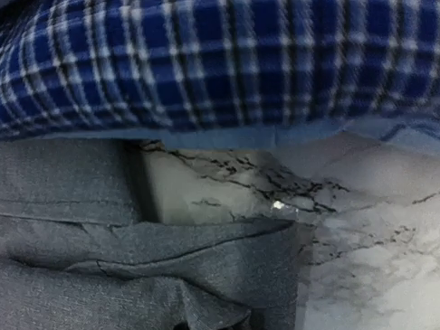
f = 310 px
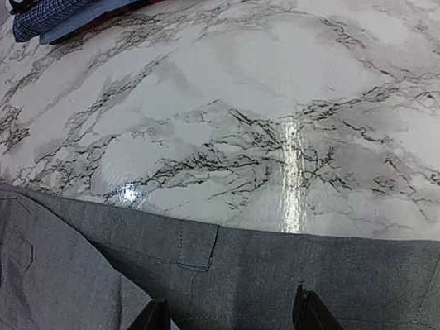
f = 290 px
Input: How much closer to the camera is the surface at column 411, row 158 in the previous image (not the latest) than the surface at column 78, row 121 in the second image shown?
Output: 165 mm.
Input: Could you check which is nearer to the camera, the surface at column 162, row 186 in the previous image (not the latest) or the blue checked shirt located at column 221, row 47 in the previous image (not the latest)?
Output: The blue checked shirt located at column 221, row 47 in the previous image (not the latest).
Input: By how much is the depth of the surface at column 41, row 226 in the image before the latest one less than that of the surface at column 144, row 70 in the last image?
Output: 128 mm.
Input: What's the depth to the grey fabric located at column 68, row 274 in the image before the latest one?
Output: 106 mm.
